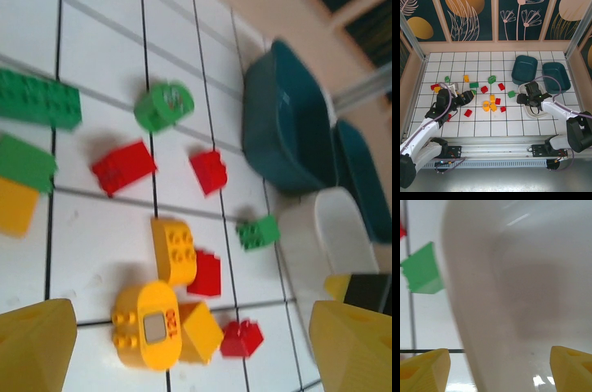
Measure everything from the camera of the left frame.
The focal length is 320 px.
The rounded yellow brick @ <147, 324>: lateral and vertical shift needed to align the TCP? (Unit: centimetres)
left 3.1 and down 11.1
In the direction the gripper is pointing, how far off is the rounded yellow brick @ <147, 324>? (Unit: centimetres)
9.7
